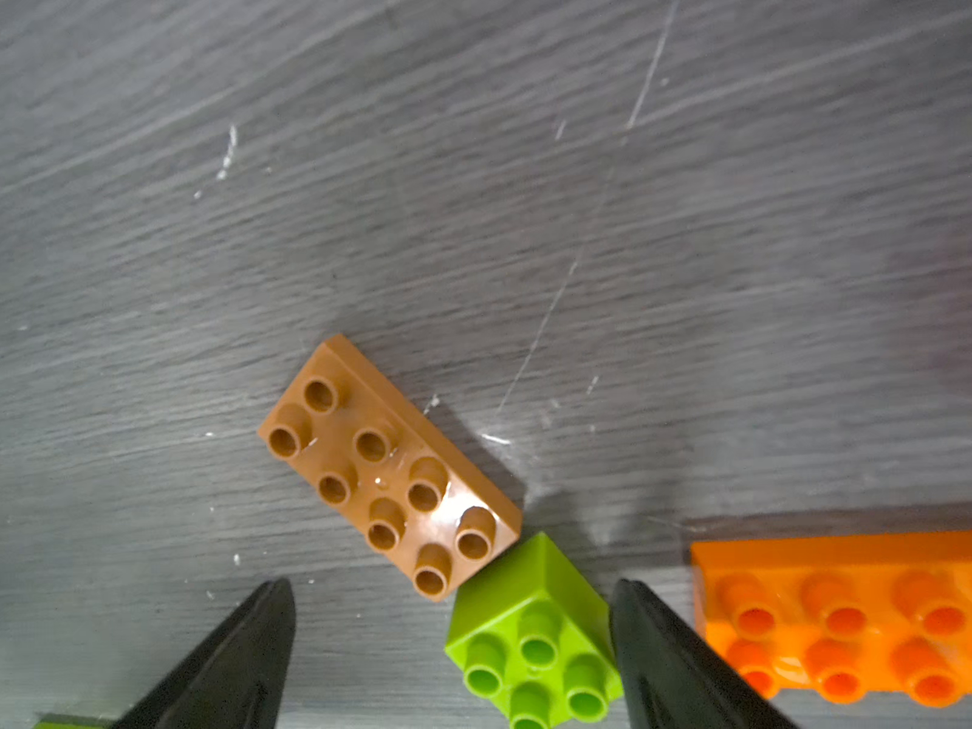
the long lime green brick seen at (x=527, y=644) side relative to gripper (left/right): right
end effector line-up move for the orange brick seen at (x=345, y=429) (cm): left by 3.0, up by 3.1
